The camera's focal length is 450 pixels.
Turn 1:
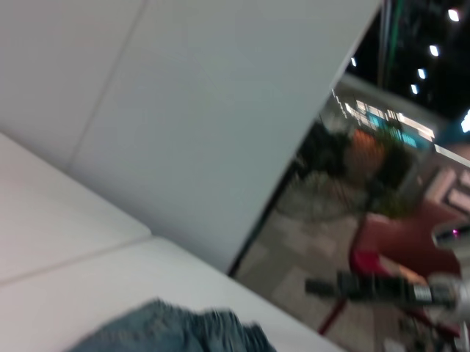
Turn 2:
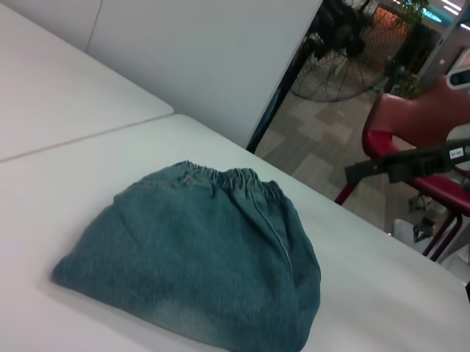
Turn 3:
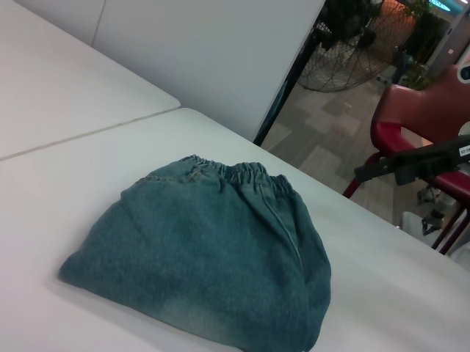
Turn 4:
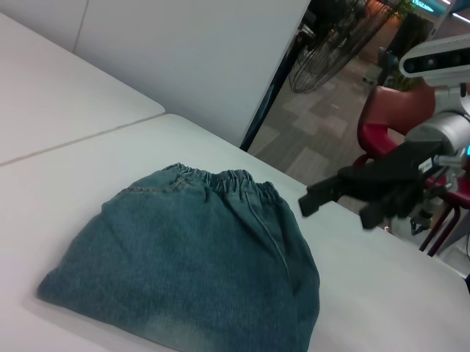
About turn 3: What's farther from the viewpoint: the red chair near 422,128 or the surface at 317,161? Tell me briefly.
the surface at 317,161

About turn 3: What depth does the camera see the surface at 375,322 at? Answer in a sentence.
The camera is 0.503 m from the surface at 375,322.

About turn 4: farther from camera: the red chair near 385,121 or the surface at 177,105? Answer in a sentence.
I'd go with the red chair near 385,121.

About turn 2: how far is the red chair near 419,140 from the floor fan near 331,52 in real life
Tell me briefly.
0.428 m

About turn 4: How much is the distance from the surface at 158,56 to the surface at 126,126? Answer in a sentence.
It comes to 0.223 m.

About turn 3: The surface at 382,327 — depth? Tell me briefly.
Roughly 0.500 m.

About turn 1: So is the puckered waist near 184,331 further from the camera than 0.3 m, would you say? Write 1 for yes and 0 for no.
1

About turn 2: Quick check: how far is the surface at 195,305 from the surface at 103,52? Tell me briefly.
Close to 0.691 m.

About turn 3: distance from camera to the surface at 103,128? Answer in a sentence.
The depth is 0.621 m.

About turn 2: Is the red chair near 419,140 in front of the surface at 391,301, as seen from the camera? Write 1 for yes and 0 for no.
0

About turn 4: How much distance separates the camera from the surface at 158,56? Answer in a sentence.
It's about 0.856 m away.

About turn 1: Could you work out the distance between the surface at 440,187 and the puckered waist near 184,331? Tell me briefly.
Roughly 5.100 m in a straight line.

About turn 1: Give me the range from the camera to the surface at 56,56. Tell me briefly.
Maybe 0.890 m.

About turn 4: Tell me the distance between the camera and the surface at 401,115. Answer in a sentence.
It's about 1.523 m away.

